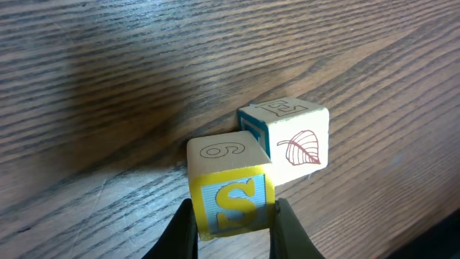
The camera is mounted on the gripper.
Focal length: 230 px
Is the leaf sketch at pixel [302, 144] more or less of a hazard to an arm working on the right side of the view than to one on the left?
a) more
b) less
a
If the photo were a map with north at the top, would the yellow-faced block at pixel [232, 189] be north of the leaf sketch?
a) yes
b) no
b
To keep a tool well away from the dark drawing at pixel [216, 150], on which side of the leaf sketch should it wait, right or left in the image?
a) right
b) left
a
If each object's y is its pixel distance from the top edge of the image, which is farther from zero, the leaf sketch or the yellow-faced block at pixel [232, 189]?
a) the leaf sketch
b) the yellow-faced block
b
